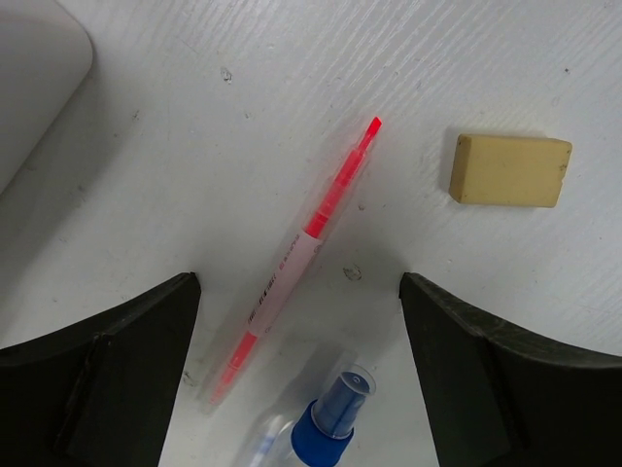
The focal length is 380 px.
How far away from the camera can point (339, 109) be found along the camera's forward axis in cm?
12.6

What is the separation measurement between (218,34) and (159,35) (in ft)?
0.060

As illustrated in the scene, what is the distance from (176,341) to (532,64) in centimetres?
14.6

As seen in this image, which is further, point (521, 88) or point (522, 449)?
point (521, 88)

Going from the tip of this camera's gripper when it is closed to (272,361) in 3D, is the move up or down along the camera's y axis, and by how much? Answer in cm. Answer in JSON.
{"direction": "down", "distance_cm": 3.7}

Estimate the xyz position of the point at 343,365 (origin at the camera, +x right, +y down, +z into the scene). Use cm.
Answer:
(1.3, 5.5, 16.6)

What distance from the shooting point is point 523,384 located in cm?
6.4

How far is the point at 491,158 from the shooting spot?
120mm

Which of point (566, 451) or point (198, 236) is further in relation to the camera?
point (198, 236)

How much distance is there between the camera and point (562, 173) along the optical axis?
12.1cm

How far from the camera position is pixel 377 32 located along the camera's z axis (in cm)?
11.7

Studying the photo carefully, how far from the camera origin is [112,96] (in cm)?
12.5

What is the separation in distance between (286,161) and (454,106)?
0.193ft

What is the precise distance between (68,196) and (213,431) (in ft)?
0.408

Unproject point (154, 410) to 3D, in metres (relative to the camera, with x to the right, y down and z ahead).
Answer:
(-0.047, 0.050, 0.110)

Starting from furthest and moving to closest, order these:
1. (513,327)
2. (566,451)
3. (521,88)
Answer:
1. (521,88)
2. (513,327)
3. (566,451)

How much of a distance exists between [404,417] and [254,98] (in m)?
0.153

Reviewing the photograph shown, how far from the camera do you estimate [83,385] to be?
0.252 feet

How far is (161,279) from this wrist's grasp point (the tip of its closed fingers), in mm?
55

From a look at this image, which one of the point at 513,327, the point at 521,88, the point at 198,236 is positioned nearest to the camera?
the point at 513,327

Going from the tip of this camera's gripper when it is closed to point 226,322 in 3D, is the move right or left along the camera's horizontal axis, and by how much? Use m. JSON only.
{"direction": "left", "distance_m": 0.030}

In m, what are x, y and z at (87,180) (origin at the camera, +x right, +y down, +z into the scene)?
(-0.082, -0.021, 0.136)

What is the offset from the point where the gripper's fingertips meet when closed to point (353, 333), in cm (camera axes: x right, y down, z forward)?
(2.2, 2.3, 1.0)

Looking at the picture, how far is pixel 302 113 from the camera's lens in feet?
0.414

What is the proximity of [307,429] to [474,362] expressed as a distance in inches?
3.69

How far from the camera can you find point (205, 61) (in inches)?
4.76
